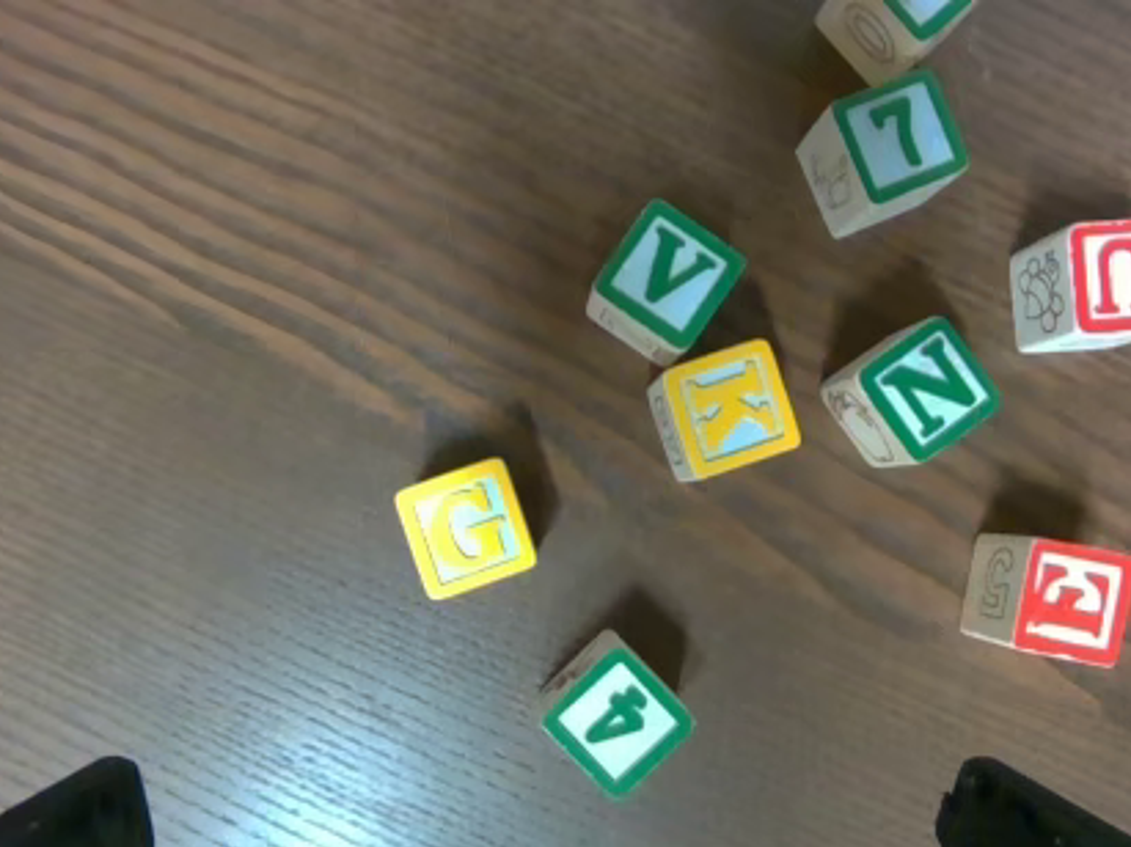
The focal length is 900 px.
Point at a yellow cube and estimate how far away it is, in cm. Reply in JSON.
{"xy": [466, 532], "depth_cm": 23.2}
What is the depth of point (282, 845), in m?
0.26
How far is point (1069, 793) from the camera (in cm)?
26.4
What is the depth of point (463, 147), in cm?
26.3
